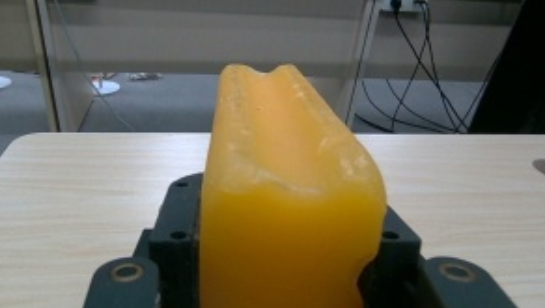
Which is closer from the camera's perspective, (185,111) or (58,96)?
(58,96)

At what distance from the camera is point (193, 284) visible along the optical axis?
76mm

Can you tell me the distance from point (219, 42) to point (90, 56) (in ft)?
1.484

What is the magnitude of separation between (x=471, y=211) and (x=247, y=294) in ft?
1.100

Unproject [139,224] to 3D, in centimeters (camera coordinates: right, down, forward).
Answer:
(-9.8, 5.2, 28.6)

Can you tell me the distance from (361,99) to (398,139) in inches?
54.90

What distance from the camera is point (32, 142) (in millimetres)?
369

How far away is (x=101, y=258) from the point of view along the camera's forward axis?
0.252 m

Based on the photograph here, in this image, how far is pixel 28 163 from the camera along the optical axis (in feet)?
1.114

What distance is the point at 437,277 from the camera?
70 millimetres

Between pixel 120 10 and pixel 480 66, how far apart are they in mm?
1326

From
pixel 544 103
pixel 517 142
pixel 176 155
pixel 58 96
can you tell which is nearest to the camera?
pixel 176 155

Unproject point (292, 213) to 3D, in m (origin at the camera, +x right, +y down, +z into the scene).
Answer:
(0.003, 0.010, 0.065)

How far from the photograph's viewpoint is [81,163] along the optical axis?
349 mm

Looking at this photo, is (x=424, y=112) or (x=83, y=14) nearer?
(x=83, y=14)

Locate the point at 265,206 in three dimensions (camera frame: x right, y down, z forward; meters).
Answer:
(-0.001, 0.008, 0.064)

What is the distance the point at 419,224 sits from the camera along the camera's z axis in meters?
0.330

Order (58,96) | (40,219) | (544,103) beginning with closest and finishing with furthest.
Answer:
(40,219)
(544,103)
(58,96)

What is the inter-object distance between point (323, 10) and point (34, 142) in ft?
4.058

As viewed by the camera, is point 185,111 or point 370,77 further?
point 185,111

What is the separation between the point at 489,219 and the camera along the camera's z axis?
0.351 metres

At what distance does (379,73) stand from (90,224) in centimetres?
145.6

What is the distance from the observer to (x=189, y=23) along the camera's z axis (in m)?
1.380
